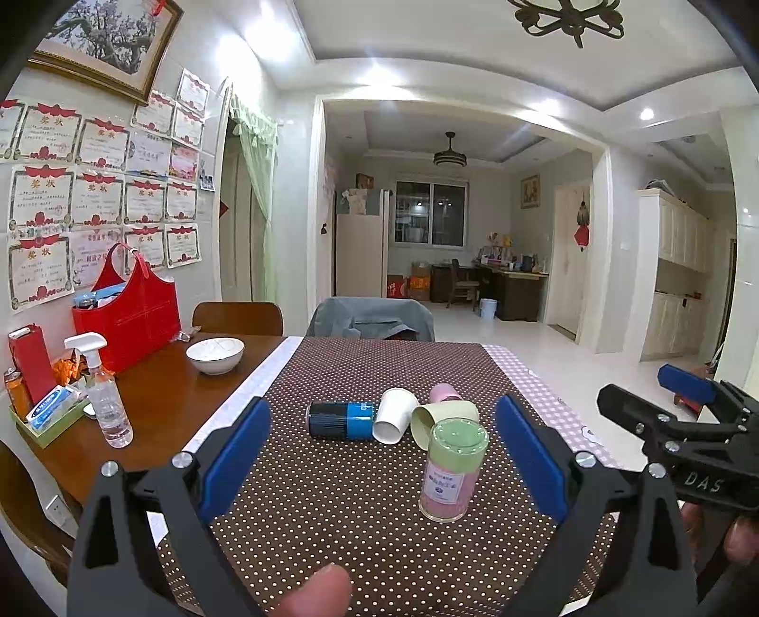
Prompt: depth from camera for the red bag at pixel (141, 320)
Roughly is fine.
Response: 695 millimetres

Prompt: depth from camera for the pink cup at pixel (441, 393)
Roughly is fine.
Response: 547 millimetres

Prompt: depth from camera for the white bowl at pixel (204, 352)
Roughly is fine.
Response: 713 millimetres

